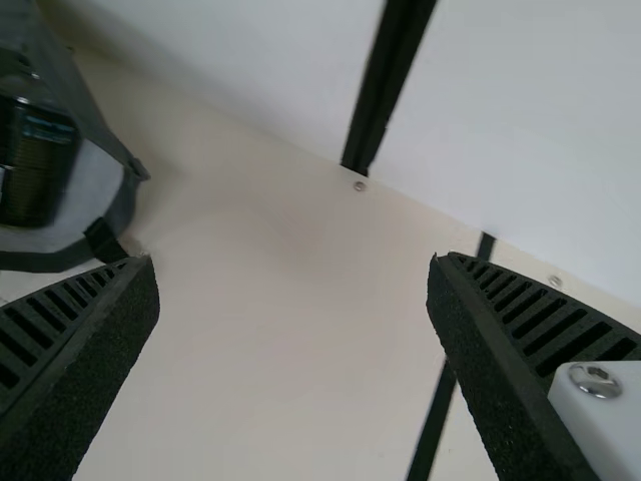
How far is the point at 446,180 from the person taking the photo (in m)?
0.44

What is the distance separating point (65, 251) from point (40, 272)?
0.03 metres

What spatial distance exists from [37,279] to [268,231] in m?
0.23

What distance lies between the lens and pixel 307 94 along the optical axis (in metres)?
0.43

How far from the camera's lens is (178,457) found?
0.33 metres

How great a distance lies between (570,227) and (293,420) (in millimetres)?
345

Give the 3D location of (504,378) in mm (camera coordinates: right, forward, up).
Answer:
(32, 69, -24)

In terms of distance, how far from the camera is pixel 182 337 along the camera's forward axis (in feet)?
1.23

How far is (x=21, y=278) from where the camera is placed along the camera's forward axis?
37.6 cm

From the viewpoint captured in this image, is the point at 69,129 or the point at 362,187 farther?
the point at 362,187

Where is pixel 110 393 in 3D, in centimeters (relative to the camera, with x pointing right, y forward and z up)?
(-4.7, 8.7, -3.4)

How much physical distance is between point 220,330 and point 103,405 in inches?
12.08

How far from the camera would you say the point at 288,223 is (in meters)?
0.45

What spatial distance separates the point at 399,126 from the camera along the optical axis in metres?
0.41

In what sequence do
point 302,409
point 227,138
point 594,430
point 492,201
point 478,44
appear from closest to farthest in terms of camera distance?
point 594,430 < point 478,44 < point 302,409 < point 492,201 < point 227,138

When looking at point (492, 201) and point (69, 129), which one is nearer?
point (69, 129)

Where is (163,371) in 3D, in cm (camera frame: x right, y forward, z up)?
(-14.4, 35.7, -12.0)

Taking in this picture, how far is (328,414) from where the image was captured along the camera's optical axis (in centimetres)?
36.0

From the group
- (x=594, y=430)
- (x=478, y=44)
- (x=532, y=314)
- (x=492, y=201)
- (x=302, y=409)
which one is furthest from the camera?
(x=492, y=201)

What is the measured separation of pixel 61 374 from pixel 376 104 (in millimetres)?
379

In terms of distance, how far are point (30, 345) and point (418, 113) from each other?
0.38 meters

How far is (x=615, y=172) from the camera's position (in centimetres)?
34.6

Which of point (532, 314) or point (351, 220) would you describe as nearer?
point (532, 314)
